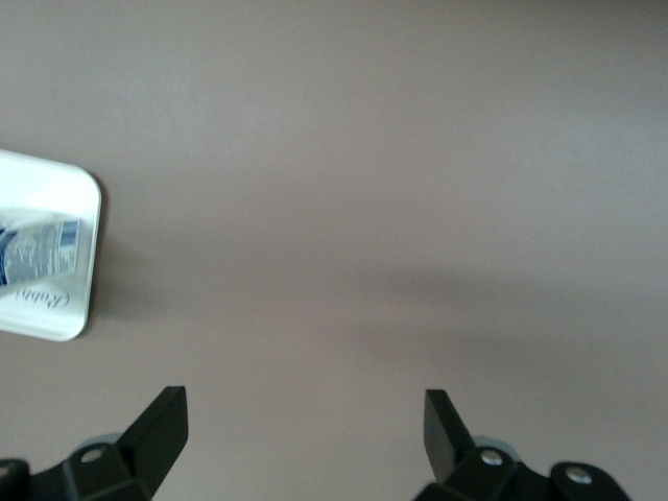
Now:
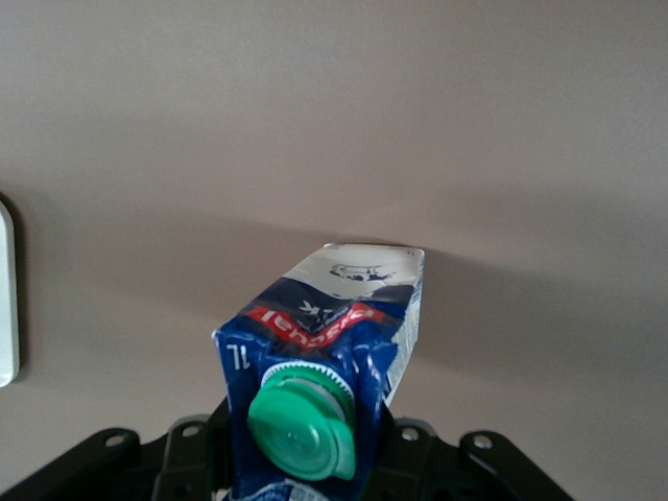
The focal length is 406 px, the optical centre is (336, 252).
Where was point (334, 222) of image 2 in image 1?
[349, 180]
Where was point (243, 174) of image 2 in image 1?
[287, 151]
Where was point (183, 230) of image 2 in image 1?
[241, 192]
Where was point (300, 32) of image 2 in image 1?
[327, 62]
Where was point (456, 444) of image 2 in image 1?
on the gripper
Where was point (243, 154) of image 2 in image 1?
[288, 138]
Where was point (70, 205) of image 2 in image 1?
[151, 179]
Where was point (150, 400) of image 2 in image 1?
[203, 336]
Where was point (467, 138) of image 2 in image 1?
[428, 123]
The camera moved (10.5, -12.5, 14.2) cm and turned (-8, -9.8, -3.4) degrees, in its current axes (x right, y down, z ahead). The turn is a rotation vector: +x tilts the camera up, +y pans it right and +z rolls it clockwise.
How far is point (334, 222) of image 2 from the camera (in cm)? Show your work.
Match in image 1: (349, 180)
Lens distortion: small
With the camera's turn undone = (349, 180) rotated by (8, 9.8, 3.4) degrees = (428, 120)
Parallax in y = 120 - 222 = -102 px
Pixels from centre = 120 - 252 = -132 px
Depth = (focal length * move down - pixels from centre * move ahead) / parallax = (406 * (-12.5) - (-132) * 14.2) / (-102) = (-5075 - (-1874.4)) / (-102) = -3200.6 / (-102) = 31.4 cm
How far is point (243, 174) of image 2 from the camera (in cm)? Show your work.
Match in image 1: (287, 151)
Lens distortion: small
With the camera's turn undone = (287, 151) rotated by (8, 9.8, 3.4) degrees = (364, 88)
Parallax in x = 364 - 243 = 121 px
Pixels from centre = 364 - 336 = 28 px
Depth = (focal length * move right - pixels from centre * move ahead) / parallax = (406 * 10.5 - 28 * 14.2) / 121 = (4263 - 397.6) / 121 = 3865.4 / 121 = 31.9 cm
